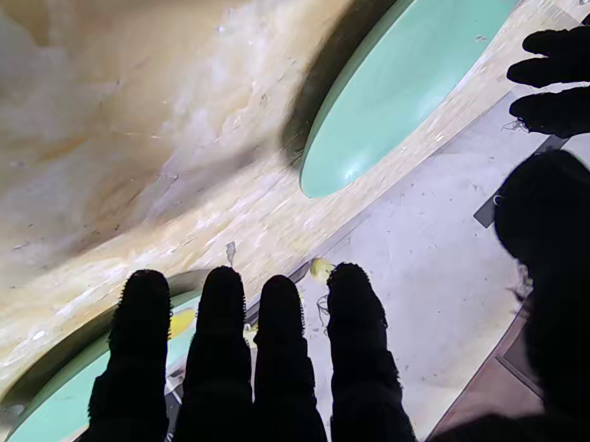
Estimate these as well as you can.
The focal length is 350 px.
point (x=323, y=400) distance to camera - 52.1 centimeters
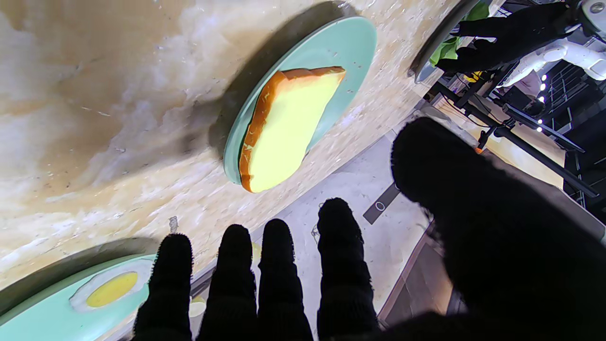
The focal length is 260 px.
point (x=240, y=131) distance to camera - 18.7 centimeters
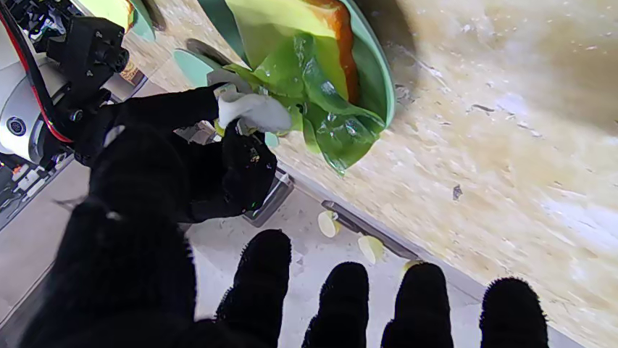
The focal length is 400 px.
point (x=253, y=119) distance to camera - 26.5 centimeters
